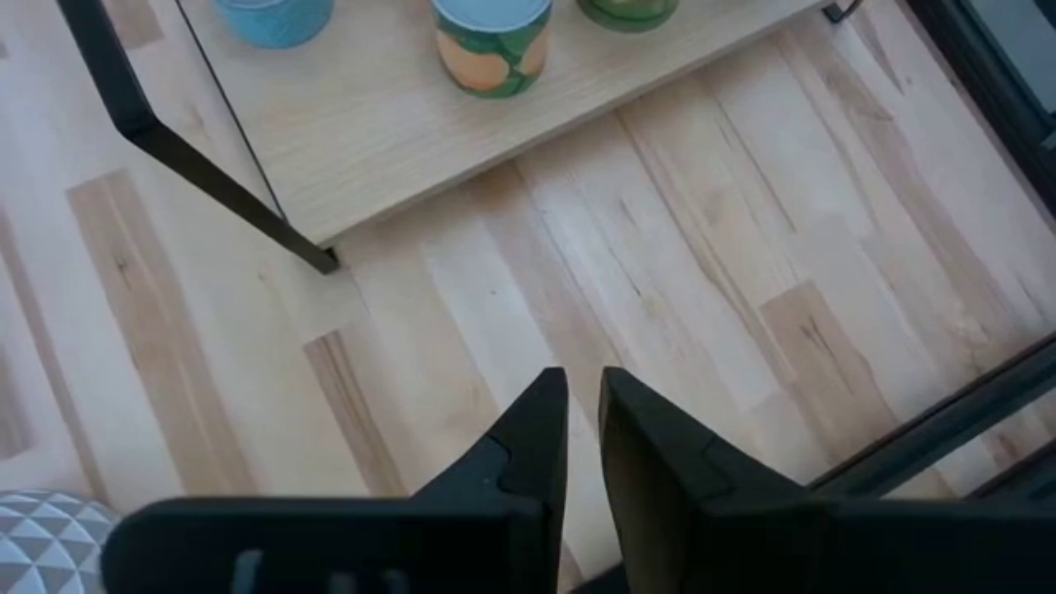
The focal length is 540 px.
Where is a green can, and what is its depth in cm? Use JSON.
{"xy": [492, 32], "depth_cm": 25.3}
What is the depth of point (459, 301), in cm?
32.9
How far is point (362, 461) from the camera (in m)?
0.31
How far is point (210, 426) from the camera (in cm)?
30.6
